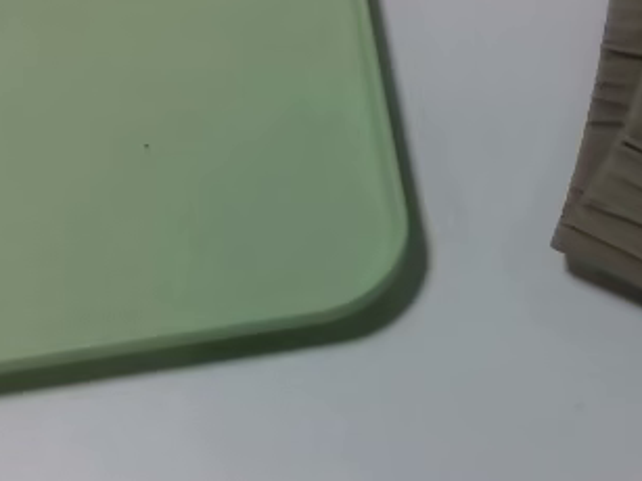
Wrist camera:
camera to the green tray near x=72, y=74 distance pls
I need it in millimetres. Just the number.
475
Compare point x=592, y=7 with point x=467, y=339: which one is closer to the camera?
point x=467, y=339
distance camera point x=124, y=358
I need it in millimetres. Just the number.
408
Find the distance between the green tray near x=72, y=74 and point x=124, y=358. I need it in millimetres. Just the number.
121
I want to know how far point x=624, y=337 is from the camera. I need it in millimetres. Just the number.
392
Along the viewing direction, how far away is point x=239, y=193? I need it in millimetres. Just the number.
437
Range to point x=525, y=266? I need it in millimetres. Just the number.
411
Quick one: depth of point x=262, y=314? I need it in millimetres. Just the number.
408
